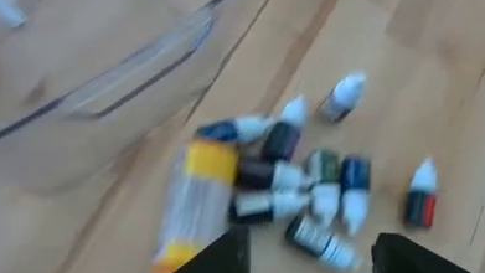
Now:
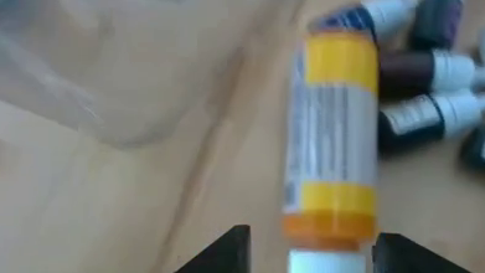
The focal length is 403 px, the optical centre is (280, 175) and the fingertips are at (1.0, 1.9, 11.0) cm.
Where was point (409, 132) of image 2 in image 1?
[248, 214]
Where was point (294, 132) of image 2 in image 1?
[170, 204]
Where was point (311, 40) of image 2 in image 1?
[193, 144]
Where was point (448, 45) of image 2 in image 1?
[286, 159]
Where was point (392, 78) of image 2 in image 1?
[245, 175]
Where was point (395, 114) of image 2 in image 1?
[241, 201]
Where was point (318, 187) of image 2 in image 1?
[178, 245]
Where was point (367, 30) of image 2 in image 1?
[234, 141]
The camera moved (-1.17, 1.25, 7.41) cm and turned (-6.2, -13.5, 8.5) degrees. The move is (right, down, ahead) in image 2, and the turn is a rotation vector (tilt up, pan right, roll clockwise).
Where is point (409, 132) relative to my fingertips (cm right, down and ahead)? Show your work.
Same point in image 1: (248, 214)
Lens distortion: small
Corrected for the turn = (248, 214) rotated by (6.2, 13.5, -8.5) degrees = (346, 168)
Disparity in x = 346 - 409 = -63 px
Pixels from centre = 346 - 280 = 66 px
Depth = (focal length * move right - pixels from centre * move ahead) / disparity = (403 * (-1.17) - 66 * 7.41) / (-63) = (-471.51 - 489.06) / (-63) = -960.57 / (-63) = 15.2 cm
Right of the camera = (x - centre x) * depth / focal length = (409 - 280) * 15.2 / 403 = 4.9 cm
Down from the camera = (y - centre y) * depth / focal length = (132 - 175) * 15.2 / 403 = -1.6 cm
From the fingertips = (right, down, depth) - fingertips = (4.9, -1.6, 15.2) - (1.0, 1.9, 11.0) = (3.9, -3.5, 4.2) cm
Between the fingers? no
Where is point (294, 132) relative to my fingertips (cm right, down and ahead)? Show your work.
Same point in image 1: (170, 204)
Lens distortion: small
Corrected for the turn = (170, 204) rotated by (6.2, 13.5, -8.5) degrees = (270, 168)
Disparity in y = 168 - 132 = 36 px
Pixels from centre = 168 - 175 = -7 px
Depth = (focal length * move down - pixels from centre * move ahead) / disparity = (403 * 1.25 - (-7) * 7.41) / 36 = (503.75 - (-51.87)) / 36 = 555.62 / 36 = 15.4 cm
Right of the camera = (x - centre x) * depth / focal length = (294 - 280) * 15.4 / 403 = 0.5 cm
Down from the camera = (y - centre y) * depth / focal length = (132 - 175) * 15.4 / 403 = -1.6 cm
From the fingertips = (right, down, depth) - fingertips = (0.5, -1.6, 15.4) - (1.0, 1.9, 11.0) = (-0.5, -3.5, 4.4) cm
Between the fingers? no
